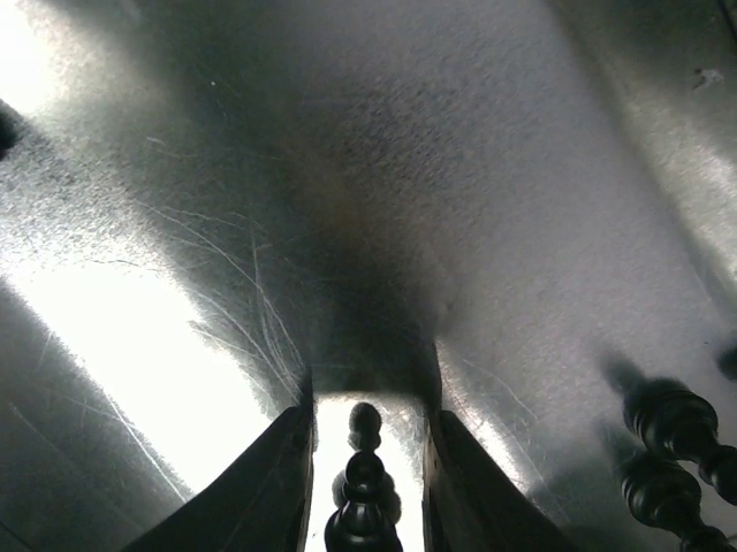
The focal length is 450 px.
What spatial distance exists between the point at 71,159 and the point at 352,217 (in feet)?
0.18

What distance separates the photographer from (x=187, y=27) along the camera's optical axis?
0.255ft

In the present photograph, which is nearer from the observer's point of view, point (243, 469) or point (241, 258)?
point (243, 469)

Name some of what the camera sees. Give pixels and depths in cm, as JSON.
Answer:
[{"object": "black chessman", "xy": [362, 505], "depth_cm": 9.4}, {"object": "tin", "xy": [346, 173], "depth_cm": 8.5}]

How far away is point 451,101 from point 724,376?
3.30 inches

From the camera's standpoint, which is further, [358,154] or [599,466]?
[599,466]

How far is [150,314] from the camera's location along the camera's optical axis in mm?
93

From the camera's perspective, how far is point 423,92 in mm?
81

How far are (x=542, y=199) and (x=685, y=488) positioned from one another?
0.07m

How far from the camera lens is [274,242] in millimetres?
89

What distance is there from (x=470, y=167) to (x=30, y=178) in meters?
0.08

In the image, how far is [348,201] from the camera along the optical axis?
0.284 feet

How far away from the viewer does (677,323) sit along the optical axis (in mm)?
94

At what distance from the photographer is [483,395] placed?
0.10m

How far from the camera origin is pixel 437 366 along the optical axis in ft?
0.32

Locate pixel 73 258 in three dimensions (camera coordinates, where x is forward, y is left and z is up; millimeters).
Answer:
(89, 59, 3)

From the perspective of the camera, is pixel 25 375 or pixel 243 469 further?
pixel 25 375

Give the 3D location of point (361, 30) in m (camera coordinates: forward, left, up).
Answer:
(0.078, 0.001, 0.043)
